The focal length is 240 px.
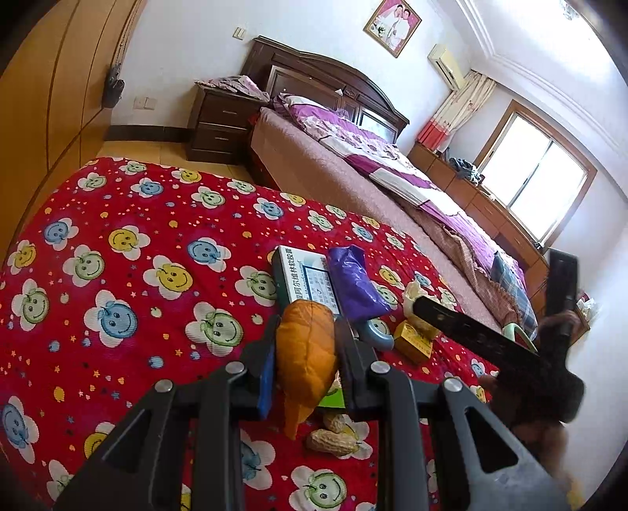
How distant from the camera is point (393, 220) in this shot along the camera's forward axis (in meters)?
0.832

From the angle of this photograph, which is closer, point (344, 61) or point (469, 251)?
point (469, 251)

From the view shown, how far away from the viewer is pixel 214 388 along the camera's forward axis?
0.203 feet

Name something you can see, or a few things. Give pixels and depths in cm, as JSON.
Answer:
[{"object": "table", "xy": [118, 236], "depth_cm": 15.4}, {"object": "orange peel", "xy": [308, 354], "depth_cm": 8.6}]

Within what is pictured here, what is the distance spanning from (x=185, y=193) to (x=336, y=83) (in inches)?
85.78

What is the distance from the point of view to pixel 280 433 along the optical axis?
0.115m

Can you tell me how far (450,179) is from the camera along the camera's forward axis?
2.679 meters

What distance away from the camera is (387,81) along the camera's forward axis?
197.9 cm

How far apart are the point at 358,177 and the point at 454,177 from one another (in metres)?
2.434

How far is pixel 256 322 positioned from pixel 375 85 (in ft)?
8.527

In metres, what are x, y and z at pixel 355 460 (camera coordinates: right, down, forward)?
(0.029, 0.131, 0.115)

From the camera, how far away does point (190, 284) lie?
163 mm

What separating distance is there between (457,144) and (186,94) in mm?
3436

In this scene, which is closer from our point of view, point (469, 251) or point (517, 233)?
point (469, 251)

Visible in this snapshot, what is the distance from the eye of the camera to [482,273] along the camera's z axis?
68.5cm

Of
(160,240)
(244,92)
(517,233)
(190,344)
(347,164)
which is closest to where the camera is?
(190,344)

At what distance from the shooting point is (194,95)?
1.302m

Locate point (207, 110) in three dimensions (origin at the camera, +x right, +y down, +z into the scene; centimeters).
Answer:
(-64.8, -93.3, 119.5)
